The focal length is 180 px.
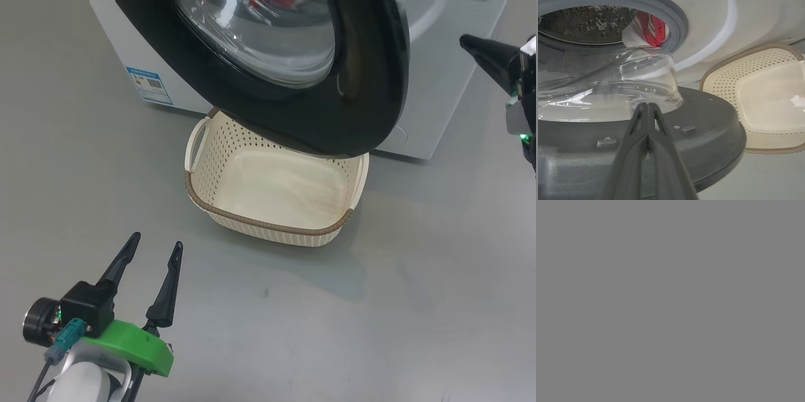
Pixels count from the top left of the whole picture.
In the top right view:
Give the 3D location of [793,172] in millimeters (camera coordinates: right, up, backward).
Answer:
(302, -182, -485)

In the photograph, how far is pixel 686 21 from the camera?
0.274m

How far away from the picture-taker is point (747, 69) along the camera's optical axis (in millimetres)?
479

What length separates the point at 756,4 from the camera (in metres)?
0.241

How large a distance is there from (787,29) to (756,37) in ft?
0.141

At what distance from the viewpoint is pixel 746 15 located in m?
0.267

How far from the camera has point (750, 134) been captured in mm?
553

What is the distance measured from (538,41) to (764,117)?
1.897 feet

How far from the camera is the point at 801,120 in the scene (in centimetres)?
46.6

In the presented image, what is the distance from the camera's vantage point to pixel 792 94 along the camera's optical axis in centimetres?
48.3

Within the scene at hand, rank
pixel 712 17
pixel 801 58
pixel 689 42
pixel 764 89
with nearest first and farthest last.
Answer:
pixel 712 17 < pixel 689 42 < pixel 801 58 < pixel 764 89

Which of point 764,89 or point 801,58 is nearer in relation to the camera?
point 801,58

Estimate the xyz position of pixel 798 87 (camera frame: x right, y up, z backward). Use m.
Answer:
(0.296, 0.029, -0.469)

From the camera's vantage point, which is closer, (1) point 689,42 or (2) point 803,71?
(1) point 689,42

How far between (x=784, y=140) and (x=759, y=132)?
74 millimetres

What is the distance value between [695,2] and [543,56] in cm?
28.5

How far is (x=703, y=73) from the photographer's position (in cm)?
54.0

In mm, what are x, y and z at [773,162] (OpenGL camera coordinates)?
(274, -170, -527)

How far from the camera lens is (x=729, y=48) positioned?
1.228 ft

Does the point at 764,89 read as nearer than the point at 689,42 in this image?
No

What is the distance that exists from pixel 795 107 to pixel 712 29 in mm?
318

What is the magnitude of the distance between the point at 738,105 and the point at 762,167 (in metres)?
0.189

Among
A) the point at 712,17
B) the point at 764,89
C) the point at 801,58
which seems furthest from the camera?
the point at 764,89
